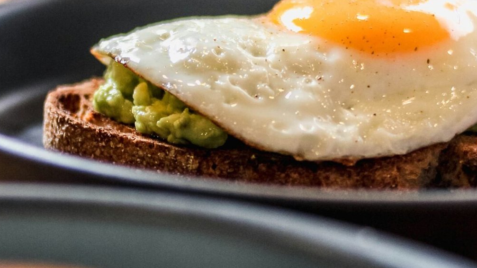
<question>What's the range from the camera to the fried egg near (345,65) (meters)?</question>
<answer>0.374 meters or so.</answer>
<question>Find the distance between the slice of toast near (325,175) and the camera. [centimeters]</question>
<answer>It's 35.6 centimeters away.</answer>
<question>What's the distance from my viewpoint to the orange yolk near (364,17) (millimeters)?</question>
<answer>It's roughly 383 millimeters from the lens.</answer>
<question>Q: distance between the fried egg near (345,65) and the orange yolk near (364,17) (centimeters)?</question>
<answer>Straight line: 1.6 centimeters.</answer>
